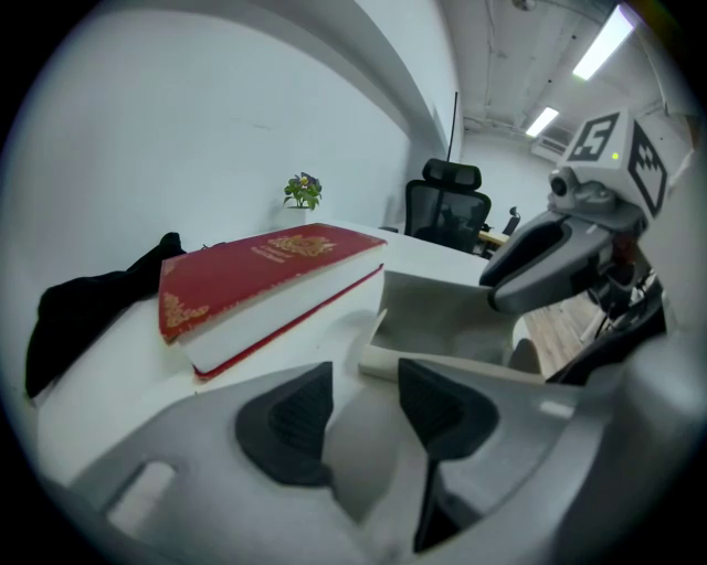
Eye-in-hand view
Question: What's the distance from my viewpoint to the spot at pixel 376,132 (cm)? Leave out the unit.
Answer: 63.6

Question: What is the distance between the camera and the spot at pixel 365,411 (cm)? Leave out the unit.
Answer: 9.0

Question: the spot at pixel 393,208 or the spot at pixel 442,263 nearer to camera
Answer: spot at pixel 442,263

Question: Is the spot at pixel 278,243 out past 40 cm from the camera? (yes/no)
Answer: no

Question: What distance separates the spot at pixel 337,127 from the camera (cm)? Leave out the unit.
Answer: 46.2

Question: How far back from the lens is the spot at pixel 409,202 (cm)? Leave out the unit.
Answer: 91.5

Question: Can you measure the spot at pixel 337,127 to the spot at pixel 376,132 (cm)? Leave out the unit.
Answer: 28.7

